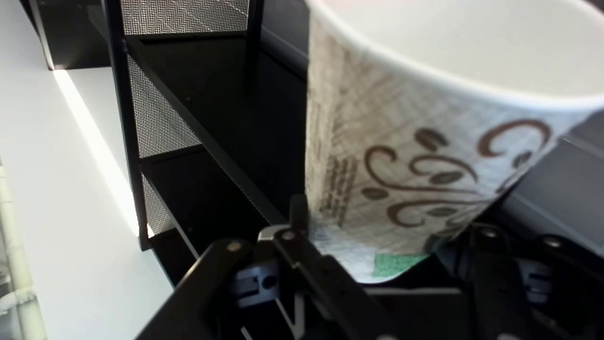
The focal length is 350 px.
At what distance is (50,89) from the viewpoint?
1.526m

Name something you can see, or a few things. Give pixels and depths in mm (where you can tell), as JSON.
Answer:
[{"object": "mesh side panel", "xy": [163, 122]}, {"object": "coffee cup", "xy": [406, 179], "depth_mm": 90}]

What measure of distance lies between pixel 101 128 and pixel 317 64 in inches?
62.01

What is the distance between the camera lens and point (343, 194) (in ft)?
0.353

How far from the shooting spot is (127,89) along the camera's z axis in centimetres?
68.4

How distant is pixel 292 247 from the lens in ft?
0.376

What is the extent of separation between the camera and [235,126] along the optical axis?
50.6 centimetres

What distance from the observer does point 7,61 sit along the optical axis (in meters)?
1.604

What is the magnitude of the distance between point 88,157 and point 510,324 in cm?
147.5

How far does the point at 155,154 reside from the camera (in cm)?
85.7

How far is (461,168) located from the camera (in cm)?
8.2

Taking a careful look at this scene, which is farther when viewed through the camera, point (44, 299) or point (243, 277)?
point (44, 299)

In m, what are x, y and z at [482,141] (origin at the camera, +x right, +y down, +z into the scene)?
(0.038, -0.006, 0.074)

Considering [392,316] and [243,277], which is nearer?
[392,316]

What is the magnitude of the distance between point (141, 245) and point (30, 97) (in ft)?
3.132

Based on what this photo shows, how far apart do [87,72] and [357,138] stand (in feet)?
6.457

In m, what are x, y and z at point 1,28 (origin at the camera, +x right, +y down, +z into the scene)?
(-1.566, -0.739, 1.791)

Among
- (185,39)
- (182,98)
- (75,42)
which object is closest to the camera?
(182,98)
